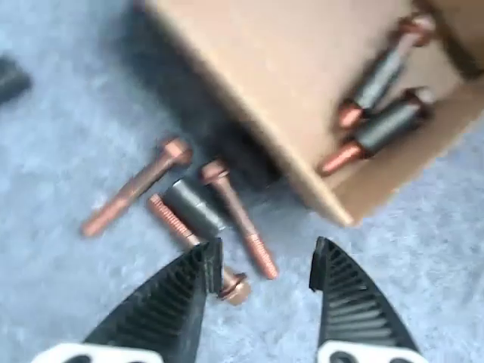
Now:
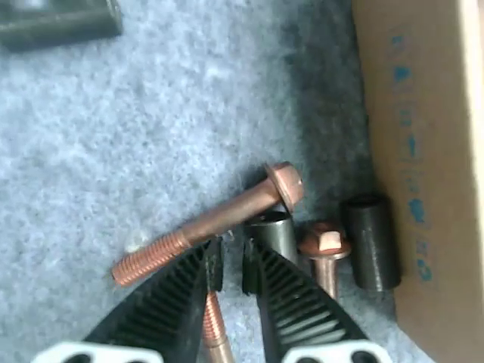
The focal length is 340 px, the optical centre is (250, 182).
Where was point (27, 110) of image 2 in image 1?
out of view
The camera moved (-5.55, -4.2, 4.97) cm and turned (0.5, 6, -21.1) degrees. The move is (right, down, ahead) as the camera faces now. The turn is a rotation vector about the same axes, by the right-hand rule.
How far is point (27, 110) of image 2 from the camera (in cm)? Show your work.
Same point in image 1: out of view, so can't triangulate
Estimated depth ≈ 11.4 cm
